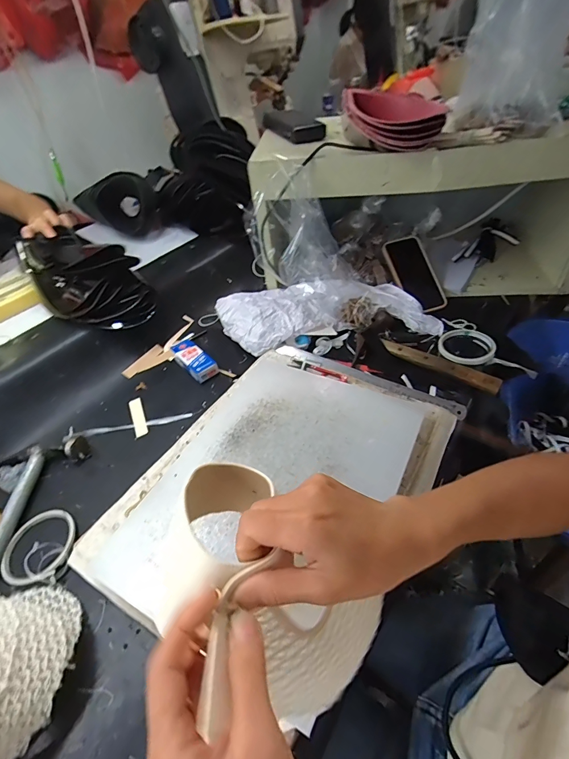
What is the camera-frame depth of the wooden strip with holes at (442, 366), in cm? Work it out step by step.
Edges: (382, 344), (500, 388)
Actual size across the view ≈ 20.1 cm
Size in the image = √((500 − 382)² + (388 − 344)²) = 126 px
Focal length ≈ 370 px
Distance from the camera = focal length × actual size ÷ size in the image = 370 × 20.1 ÷ 126 = 59.0 cm
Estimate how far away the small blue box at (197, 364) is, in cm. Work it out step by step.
Edges: (176, 343), (212, 377)
Actual size across the view ≈ 9.0 cm
Size in the image = √((212 − 176)² + (377 − 343)²) = 50 px
Distance from the camera = focal length × actual size ÷ size in the image = 370 × 9.0 ÷ 50 = 66.6 cm
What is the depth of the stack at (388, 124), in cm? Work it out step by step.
Edges: (342, 109), (446, 120)
Actual size across the view ≈ 17.0 cm
Size in the image = √((446 − 342)² + (120 − 109)²) = 105 px
Distance from the camera = focal length × actual size ÷ size in the image = 370 × 17.0 ÷ 105 = 59.9 cm
